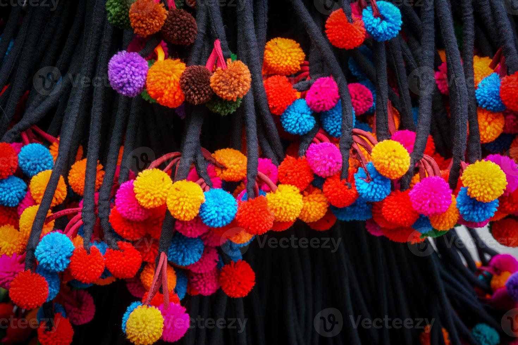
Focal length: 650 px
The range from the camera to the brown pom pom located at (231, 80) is 452 mm.
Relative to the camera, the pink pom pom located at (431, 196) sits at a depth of 468 mm.
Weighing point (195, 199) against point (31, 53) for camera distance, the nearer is point (195, 199).
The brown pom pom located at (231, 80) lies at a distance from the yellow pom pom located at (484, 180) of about 192 mm.
